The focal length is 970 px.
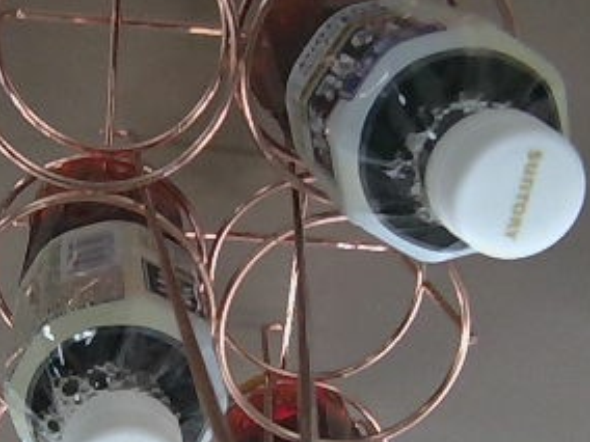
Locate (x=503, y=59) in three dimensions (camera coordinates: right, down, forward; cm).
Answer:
(5.8, -4.6, 28.7)

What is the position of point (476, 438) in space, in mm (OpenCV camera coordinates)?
(97, 117, 526)

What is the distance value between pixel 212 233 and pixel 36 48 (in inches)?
4.97

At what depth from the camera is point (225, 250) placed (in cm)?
49.5

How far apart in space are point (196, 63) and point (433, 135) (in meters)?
0.22

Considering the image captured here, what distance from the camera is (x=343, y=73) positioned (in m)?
0.32

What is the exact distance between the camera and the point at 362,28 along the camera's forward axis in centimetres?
33.2

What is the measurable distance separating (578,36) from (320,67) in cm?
19.0

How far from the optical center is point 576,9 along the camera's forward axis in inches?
18.71

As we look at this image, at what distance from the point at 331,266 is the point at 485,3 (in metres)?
0.14

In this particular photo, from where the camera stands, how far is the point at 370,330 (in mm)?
510

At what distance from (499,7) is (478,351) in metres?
0.17

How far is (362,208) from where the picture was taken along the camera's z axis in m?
0.30

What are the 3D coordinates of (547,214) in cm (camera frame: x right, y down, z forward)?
(6.5, -0.1, 26.2)

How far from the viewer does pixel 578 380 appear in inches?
20.47

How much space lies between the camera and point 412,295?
1.661ft

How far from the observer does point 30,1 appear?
0.46 m
